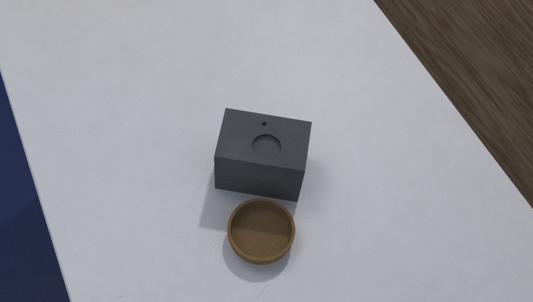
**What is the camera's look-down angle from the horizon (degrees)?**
~58 degrees

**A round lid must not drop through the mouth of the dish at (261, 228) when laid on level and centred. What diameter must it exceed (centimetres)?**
~6.4 cm

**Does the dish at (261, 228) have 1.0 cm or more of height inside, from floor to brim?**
yes

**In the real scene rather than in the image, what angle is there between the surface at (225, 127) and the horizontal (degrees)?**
~0 degrees

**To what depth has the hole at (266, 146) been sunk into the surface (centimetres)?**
~0.5 cm

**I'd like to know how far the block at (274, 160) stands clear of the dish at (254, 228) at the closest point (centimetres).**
~1.3 cm

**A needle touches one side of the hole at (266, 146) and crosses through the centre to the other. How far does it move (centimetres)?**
~3.1 cm

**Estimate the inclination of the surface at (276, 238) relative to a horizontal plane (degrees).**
~0 degrees

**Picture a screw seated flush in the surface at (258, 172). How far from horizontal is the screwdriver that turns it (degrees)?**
~0 degrees

